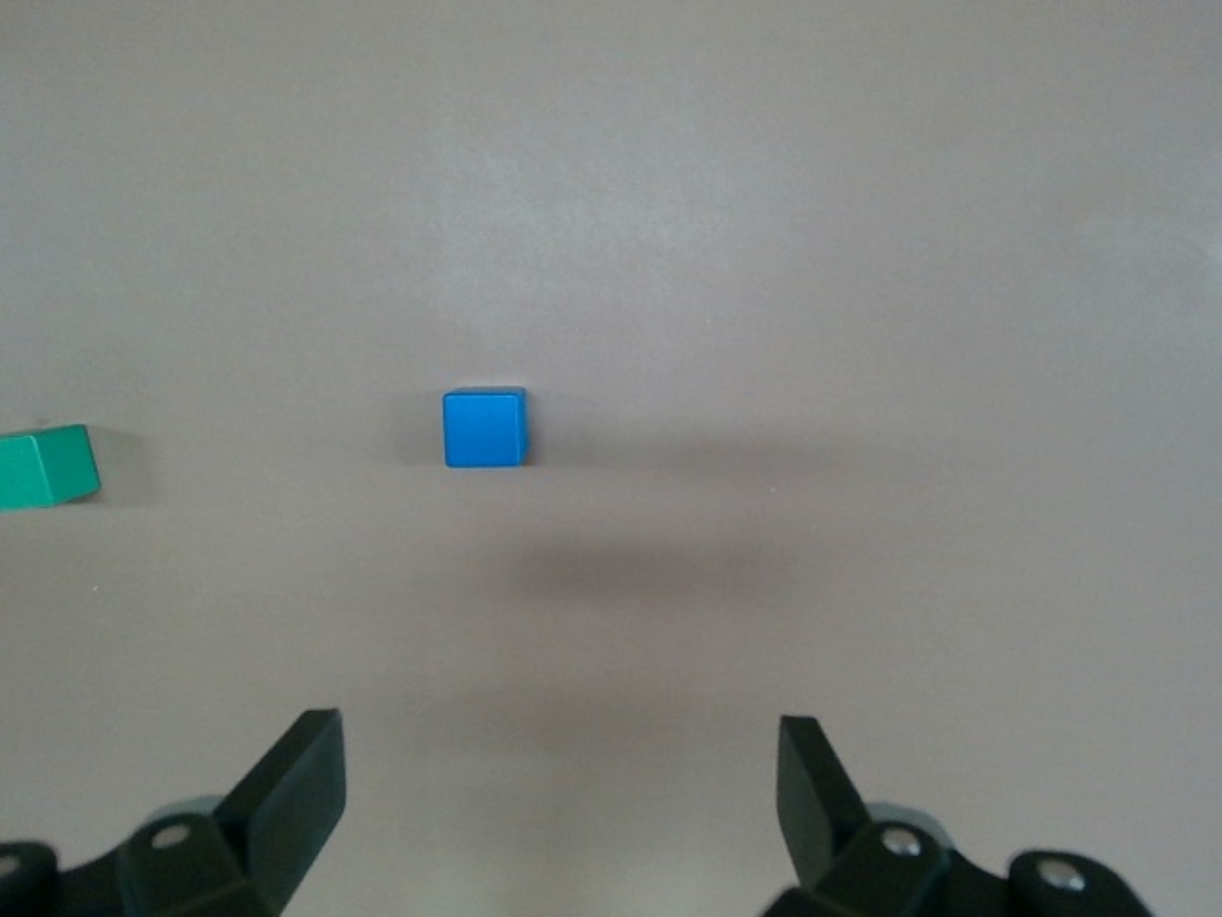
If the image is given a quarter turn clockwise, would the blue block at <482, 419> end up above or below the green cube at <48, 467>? below
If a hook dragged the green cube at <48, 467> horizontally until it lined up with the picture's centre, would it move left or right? right
